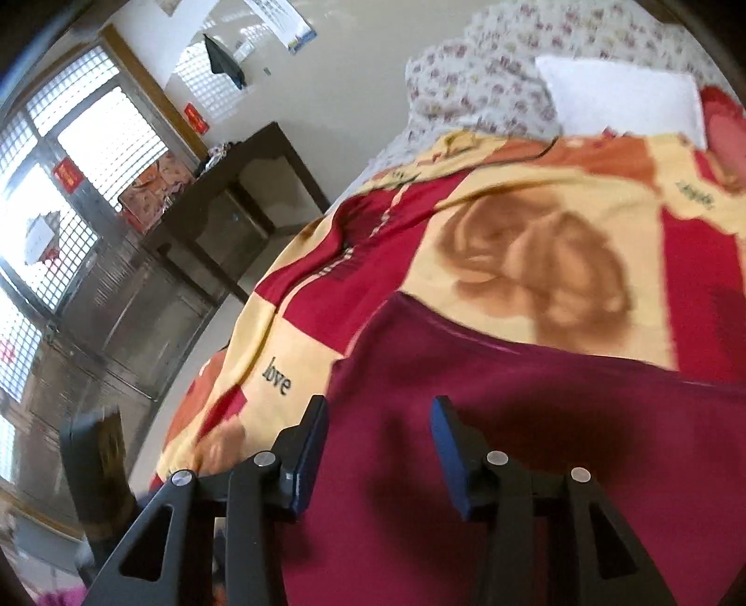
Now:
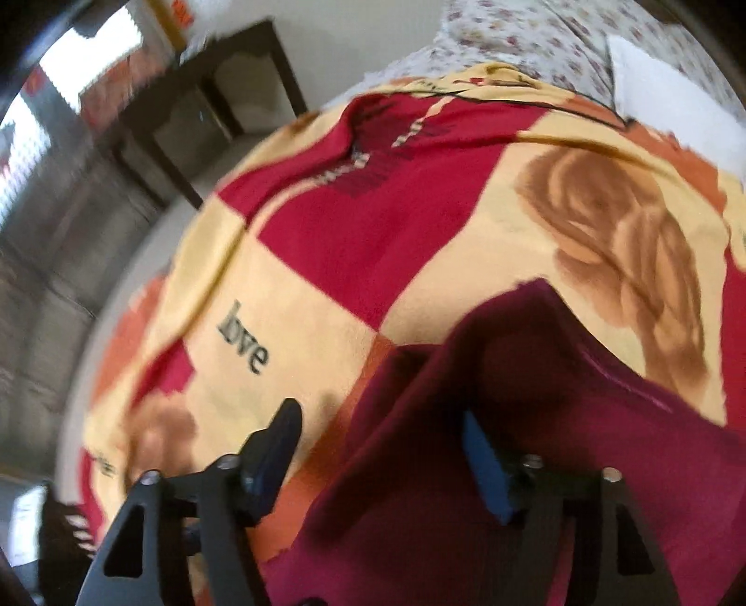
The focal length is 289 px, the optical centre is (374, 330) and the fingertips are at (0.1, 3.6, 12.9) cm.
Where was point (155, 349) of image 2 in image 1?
[219, 395]
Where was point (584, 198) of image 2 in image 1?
[484, 235]
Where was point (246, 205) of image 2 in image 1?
[275, 296]
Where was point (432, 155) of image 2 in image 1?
[390, 239]
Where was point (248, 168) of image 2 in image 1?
[274, 270]
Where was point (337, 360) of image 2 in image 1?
[327, 376]
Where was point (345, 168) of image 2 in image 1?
[337, 261]
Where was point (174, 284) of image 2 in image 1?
[232, 351]
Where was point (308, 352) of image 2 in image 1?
[312, 375]
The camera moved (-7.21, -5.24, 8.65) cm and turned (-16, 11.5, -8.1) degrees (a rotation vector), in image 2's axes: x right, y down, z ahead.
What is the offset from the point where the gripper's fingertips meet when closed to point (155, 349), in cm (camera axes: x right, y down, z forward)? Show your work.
Match in image 1: (219, 395)
Lens distortion: significant, but it mostly cancels in the depth
Without the rotation = (219, 395) rotated by (16, -11.5, 8.1) degrees = (134, 287)
Parallax in y = 287 − 349 = -62 px
Pixels from centre = 287 − 330 = -43 px
Depth = (focal length × move down − pixels from centre × move ahead) ÷ parallax = (289 × (-5.24) − (-43) × 8.65) ÷ (-62) = (-1514.36 − (-371.95)) ÷ (-62) = -1142.41 ÷ (-62) = 18.4 cm
Right of the camera ≈ -17.9 cm
Down from the camera ≈ 1.6 cm
Offset = (right, down, depth) − fingertips = (-17.9, 1.6, 18.4) − (0.1, 3.6, 12.9) = (-18.0, -2.0, 5.5) cm
Would the fingertips close on that exact spot? no
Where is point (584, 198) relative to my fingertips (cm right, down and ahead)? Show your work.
Match in image 1: (484, 235)
Lens distortion: too large to triangulate
Estimated depth ≈ 14.0 cm
Right of the camera ≈ 14.1 cm
Down from the camera ≈ -8.9 cm
Offset = (right, down, depth) − fingertips = (14.1, -8.9, 14.0) − (0.1, 3.6, 12.9) = (14.0, -12.5, 1.1) cm
Would the fingertips close on that exact spot? no
